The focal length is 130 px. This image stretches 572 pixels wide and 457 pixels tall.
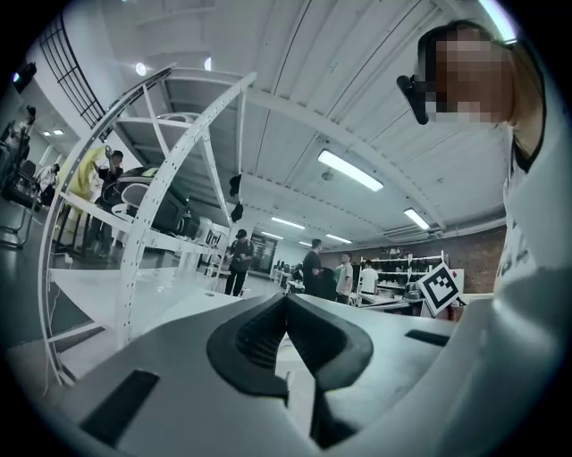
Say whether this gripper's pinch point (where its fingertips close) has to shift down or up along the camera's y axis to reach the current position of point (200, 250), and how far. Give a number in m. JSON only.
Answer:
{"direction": "down", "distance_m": 0.099}

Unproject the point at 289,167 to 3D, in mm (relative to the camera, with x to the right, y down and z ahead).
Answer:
(97, -1160, 2498)

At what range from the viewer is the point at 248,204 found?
4545mm

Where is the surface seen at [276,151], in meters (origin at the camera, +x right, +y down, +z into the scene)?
(-0.130, -1.321, 2.175)

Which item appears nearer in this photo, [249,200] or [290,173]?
[290,173]

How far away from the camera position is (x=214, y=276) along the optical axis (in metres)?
1.790

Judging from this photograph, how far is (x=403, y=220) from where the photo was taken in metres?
3.045

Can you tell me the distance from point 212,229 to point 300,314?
1408 millimetres

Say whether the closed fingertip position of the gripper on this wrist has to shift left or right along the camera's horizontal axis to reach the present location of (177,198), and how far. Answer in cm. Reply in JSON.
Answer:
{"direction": "left", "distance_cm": 53.3}

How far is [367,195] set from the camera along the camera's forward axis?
8.658 feet

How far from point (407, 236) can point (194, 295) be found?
198.83 inches

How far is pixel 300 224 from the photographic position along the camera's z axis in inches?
177.03

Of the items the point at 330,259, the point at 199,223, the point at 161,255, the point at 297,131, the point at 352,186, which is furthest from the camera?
the point at 330,259

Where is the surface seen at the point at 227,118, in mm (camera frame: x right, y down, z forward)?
(-373, -720, 714)

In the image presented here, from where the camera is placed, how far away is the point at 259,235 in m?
4.749

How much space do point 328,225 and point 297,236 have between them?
45.53 inches

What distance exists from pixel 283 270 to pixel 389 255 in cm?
355.3

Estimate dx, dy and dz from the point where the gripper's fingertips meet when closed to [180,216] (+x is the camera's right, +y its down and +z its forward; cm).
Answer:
(-57.5, -11.2, 53.1)

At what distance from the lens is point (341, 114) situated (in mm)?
1309

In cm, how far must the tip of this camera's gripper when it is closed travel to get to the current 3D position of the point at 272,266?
473.5

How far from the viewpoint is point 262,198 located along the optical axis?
3.916 m

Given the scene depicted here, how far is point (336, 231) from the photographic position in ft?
15.065

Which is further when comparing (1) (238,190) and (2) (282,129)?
(2) (282,129)

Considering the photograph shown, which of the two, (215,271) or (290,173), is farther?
(290,173)

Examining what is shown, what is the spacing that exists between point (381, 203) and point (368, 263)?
2397 mm

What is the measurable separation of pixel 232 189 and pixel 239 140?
1.543ft

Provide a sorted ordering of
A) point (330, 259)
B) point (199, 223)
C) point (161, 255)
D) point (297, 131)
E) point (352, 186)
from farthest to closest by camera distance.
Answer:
point (330, 259) > point (161, 255) > point (352, 186) > point (297, 131) > point (199, 223)
